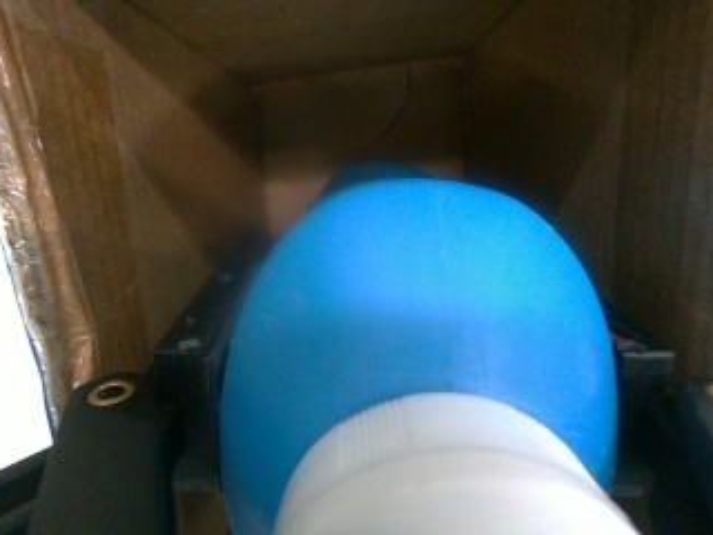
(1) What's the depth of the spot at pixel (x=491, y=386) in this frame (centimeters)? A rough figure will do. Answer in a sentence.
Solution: From the lens, the spot at pixel (x=491, y=386) is about 6 centimeters away.
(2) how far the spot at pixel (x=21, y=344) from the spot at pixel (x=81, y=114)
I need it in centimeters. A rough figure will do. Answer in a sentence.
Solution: The segment joining the spot at pixel (x=21, y=344) and the spot at pixel (x=81, y=114) has a length of 23 centimeters.
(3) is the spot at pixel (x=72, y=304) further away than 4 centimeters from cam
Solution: Yes.
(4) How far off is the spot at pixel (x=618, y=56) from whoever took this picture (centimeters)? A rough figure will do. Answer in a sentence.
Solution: The spot at pixel (x=618, y=56) sits 9 centimeters from the camera.
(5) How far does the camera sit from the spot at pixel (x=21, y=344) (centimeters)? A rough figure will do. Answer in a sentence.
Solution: The distance from the camera to the spot at pixel (x=21, y=344) is 26 centimeters.
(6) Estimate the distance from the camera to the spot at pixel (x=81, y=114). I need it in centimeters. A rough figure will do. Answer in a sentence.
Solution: In camera coordinates, the spot at pixel (x=81, y=114) has a depth of 8 centimeters.
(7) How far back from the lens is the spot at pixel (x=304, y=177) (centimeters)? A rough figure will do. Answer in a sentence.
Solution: The distance from the camera to the spot at pixel (x=304, y=177) is 22 centimeters.
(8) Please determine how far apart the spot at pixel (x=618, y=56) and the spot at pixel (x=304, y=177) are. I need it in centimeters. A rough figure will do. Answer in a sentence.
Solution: The estimated distance from the spot at pixel (x=304, y=177) to the spot at pixel (x=618, y=56) is 15 centimeters.
